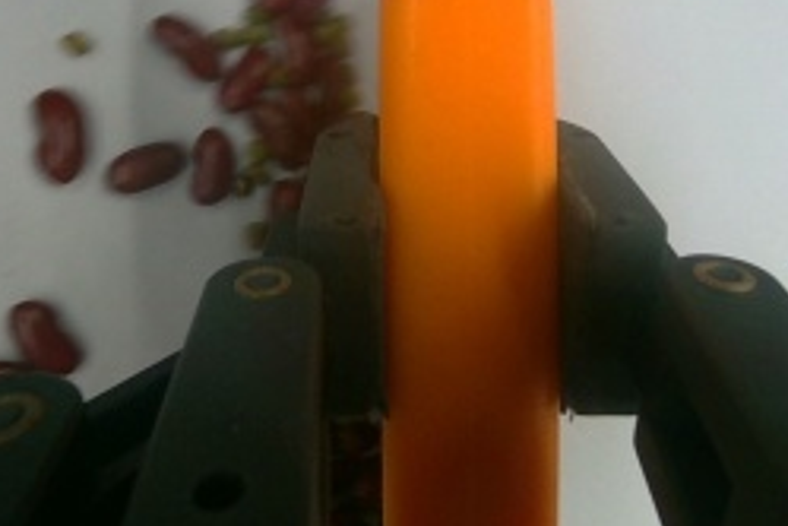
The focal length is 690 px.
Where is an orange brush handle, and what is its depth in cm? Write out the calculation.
Position in the image: (469, 80)
Endpoints: (384, 183), (555, 183)
Span in pixels = 555 - 384 = 171 px
Physical span ≈ 1.7 cm
Depth = focal length × physical span / span in pixels = 690 × 1.7 / 171 = 6.9 cm
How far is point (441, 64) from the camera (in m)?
0.069
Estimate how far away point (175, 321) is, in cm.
13.4
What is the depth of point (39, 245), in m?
0.124
